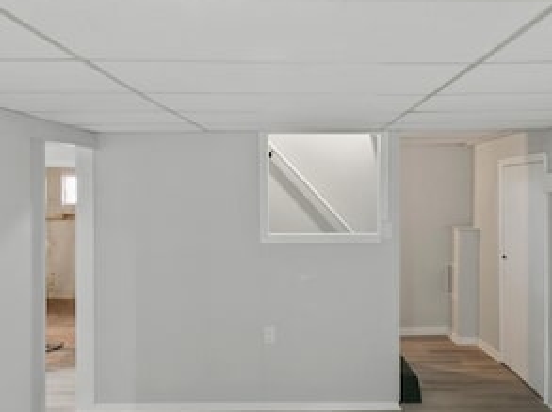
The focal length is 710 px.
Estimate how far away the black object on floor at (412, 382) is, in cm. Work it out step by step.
Opposite edges: (402, 355), (402, 404)
Actual size ≈ 39.2 cm
Apparent size = 404 − 355 = 49 px
Distance = focal length × actual size / apparent size = 710 × 39.2 / 49 = 568.0 cm
